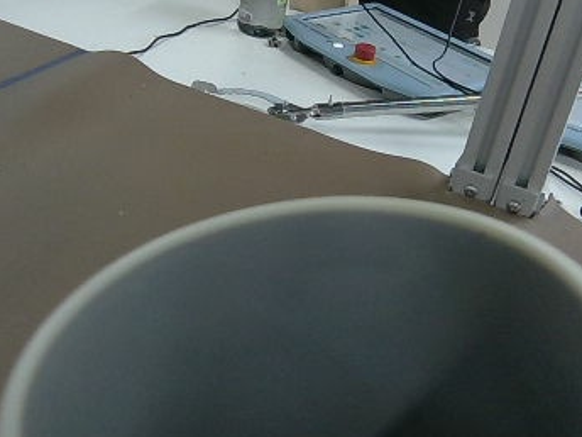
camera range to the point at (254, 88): 97.0 centimetres
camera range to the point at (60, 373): 11.9 centimetres
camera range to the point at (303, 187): 58.4 centimetres
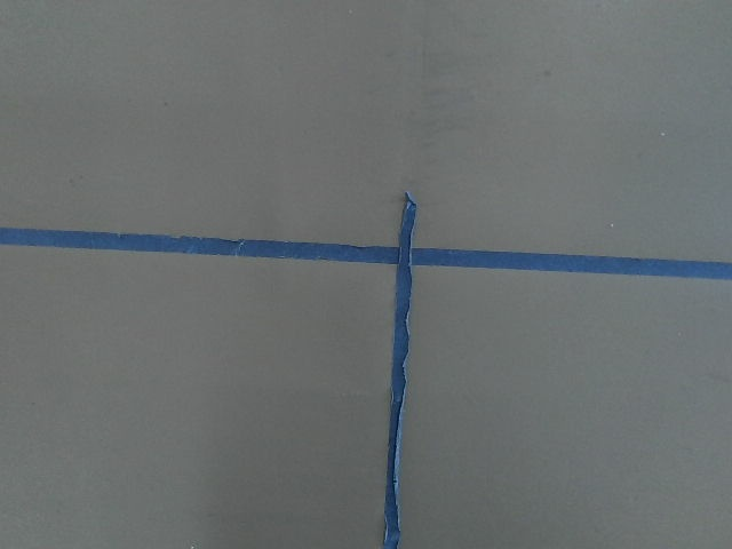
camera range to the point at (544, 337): 31.2 centimetres
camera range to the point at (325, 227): 31.1 centimetres
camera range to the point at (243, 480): 31.1 centimetres
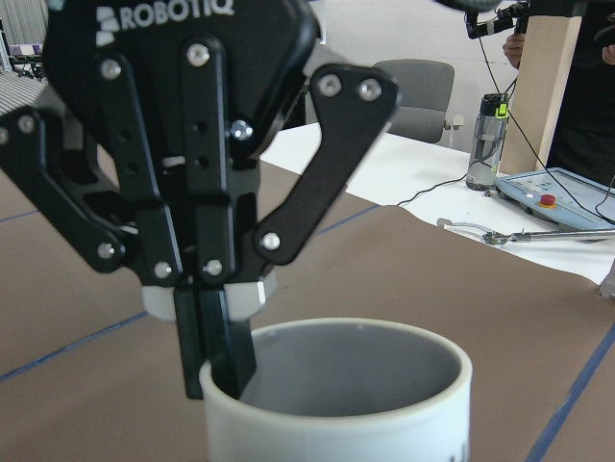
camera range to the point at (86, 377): 44.2 centimetres
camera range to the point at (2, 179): 93.2 centimetres
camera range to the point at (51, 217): 14.4 centimetres
